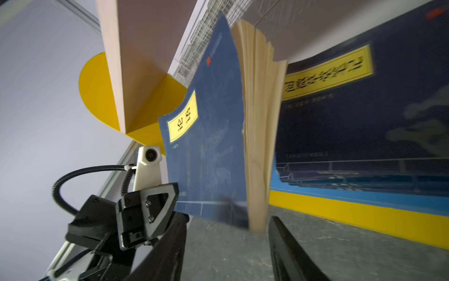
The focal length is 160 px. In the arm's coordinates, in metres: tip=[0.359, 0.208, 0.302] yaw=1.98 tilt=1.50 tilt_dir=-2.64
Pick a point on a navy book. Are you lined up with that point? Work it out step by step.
Navy book: pixel (213, 151)
Where the gripper would land, going straight down: (225, 225)
Offset right in the picture: about 0.007 m (measured parallel to the ground, though from here the point appears left of the landing spot)
Offset up in the picture: about 0.045 m
Picture right, in the arm's axes = (cos(yaw), sin(yaw)) = (cos(1.98), sin(1.98)) = (-0.398, 0.917)
Picture up, in the arm's axes = (-sin(yaw), cos(yaw)) = (-0.917, -0.398)
Move = offset right * picture right + offset up * picture up = 0.007 * (-0.398, 0.917) + 0.045 * (-0.917, -0.398) = (-0.044, -0.011) m
New position = tip + move = (0.359, 0.208) + (-0.044, -0.011) = (0.315, 0.197) m
Distance to move = sqrt((-0.044)^2 + (-0.011)^2) = 0.045 m
Lined up (within 0.02 m)? 0.045 >= 0.02, so no
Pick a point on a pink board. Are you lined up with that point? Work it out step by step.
Pink board: pixel (136, 48)
Where the gripper would land, going straight down: (225, 225)
Offset right in the picture: about 0.008 m (measured parallel to the ground, though from here the point appears left of the landing spot)
Offset up in the picture: about 0.110 m
Picture right, in the arm's axes = (cos(yaw), sin(yaw)) = (cos(1.98), sin(1.98)) = (-0.398, 0.917)
Picture up, in the arm's axes = (-sin(yaw), cos(yaw)) = (-0.917, -0.398)
Move = offset right * picture right + offset up * picture up = 0.008 * (-0.398, 0.917) + 0.110 * (-0.917, -0.398) = (-0.104, -0.036) m
New position = tip + move = (0.359, 0.208) + (-0.104, -0.036) = (0.255, 0.172) m
Distance to move = sqrt((-0.104)^2 + (-0.036)^2) = 0.110 m
Lined up (within 0.02 m)? 0.110 >= 0.02, so no
